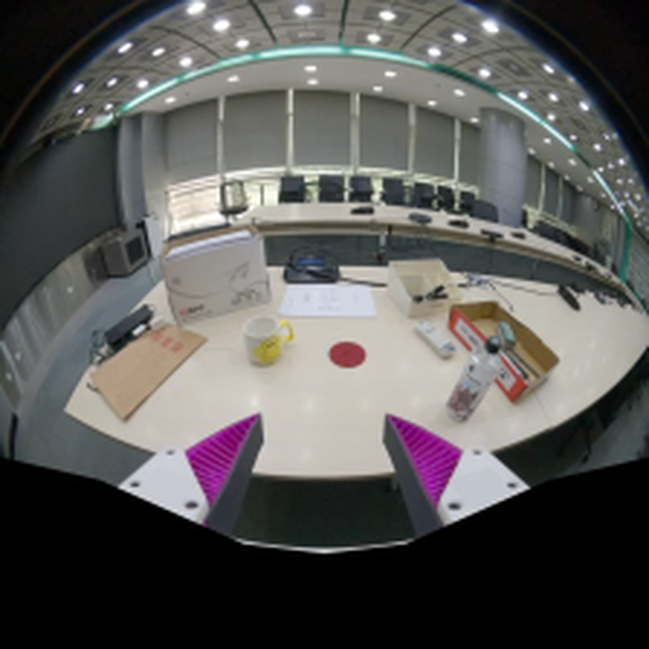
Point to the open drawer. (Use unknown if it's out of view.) unknown
Quick one: depth of the surface at (239, 392)? 50.5cm
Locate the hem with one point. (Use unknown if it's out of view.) unknown
